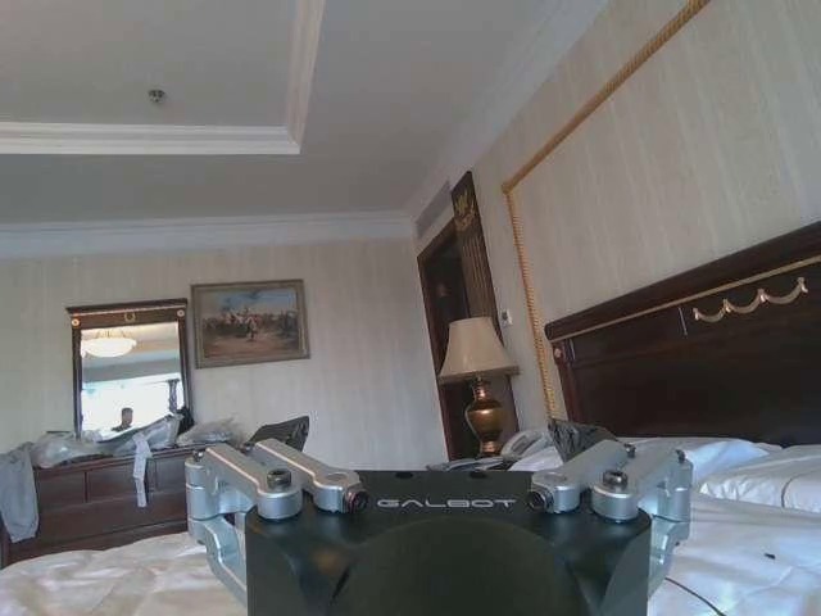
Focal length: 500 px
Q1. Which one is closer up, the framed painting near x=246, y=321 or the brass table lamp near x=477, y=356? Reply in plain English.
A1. Looking at the framed painting near x=246, y=321 and the brass table lamp near x=477, y=356, the camera sits closer to the brass table lamp.

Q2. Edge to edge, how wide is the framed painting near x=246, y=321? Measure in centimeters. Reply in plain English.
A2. Edge to edge, the framed painting near x=246, y=321 spans 80 centimeters.

